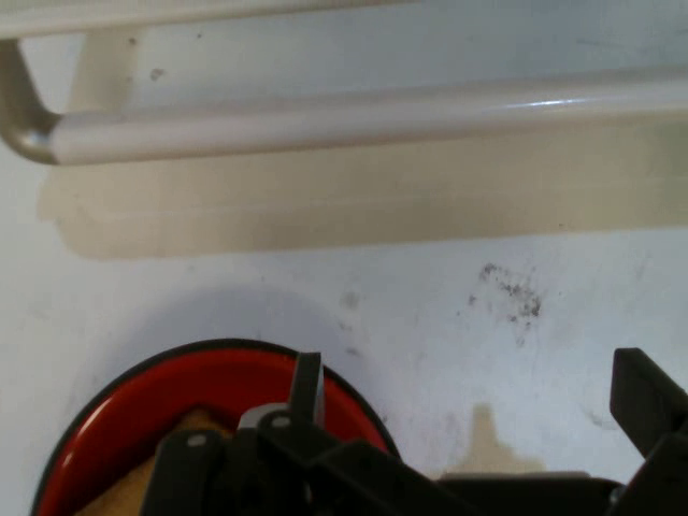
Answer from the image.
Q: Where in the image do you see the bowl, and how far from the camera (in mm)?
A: [152, 378], 270 mm
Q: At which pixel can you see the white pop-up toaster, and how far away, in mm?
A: No white pop-up toaster in view, so I can't say.
